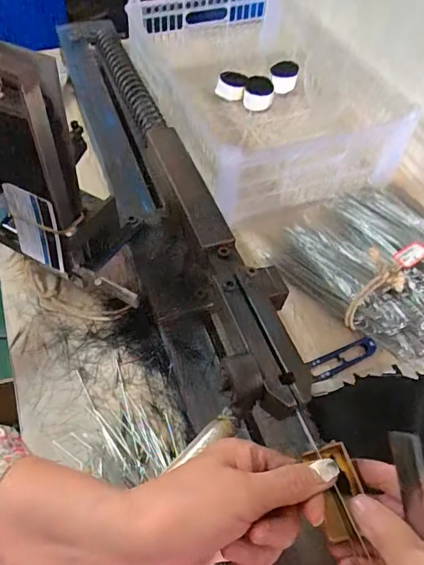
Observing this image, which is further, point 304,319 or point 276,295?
point 304,319

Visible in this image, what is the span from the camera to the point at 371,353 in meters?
0.480

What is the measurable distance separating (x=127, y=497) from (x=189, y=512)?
0.036 m

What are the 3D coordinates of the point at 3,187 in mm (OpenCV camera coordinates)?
(-183, -82, 384)

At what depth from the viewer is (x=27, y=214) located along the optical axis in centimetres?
39.4

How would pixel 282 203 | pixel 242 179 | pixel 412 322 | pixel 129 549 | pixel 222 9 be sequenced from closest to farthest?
pixel 129 549 < pixel 412 322 < pixel 242 179 < pixel 282 203 < pixel 222 9

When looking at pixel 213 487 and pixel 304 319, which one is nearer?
pixel 213 487

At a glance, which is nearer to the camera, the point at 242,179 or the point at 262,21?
the point at 242,179

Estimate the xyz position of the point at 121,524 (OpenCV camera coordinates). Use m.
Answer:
(-0.047, 0.126, 0.215)

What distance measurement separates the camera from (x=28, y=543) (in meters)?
0.227

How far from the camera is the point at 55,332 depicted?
1.568 ft

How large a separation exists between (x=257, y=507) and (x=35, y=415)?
280mm

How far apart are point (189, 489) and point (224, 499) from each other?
1.9cm

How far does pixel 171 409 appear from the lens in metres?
0.435

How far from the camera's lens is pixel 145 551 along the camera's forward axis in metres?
0.214

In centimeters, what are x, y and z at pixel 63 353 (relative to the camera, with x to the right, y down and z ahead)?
(-16.3, 7.8, 46.5)

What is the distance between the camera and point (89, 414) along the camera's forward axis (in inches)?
16.70

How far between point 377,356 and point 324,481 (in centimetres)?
25.9

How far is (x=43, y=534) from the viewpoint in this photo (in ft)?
0.734

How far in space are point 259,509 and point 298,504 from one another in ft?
0.088

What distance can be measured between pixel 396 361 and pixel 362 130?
278mm

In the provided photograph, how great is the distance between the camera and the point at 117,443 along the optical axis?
409 millimetres

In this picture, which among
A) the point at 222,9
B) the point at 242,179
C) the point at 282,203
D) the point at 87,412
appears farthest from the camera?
the point at 222,9
